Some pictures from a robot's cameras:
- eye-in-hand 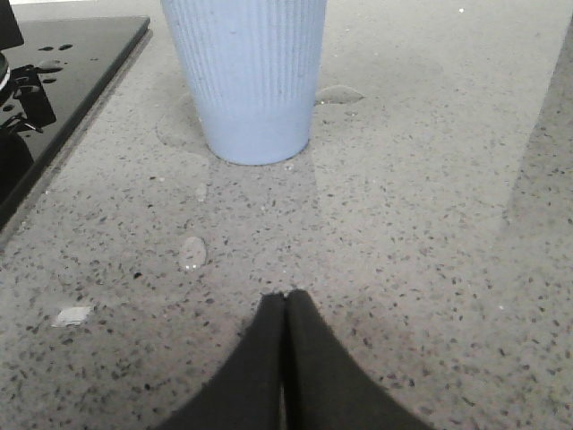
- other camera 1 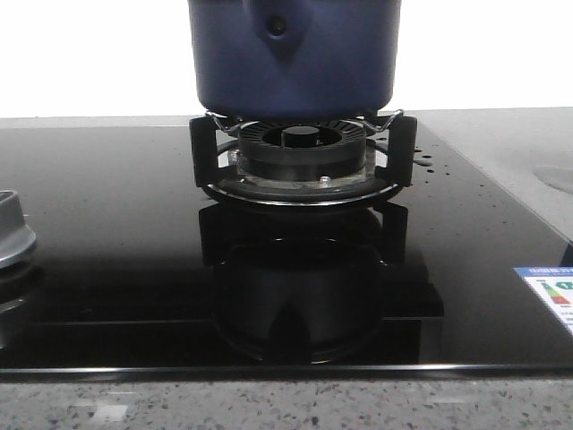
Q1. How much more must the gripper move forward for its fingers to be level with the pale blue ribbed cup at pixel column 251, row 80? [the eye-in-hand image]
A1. 97 millimeters.

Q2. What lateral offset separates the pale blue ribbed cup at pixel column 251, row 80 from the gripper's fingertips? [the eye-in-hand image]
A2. 17 millimeters to the left.

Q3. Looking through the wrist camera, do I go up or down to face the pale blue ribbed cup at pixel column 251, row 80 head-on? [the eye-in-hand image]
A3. Up.

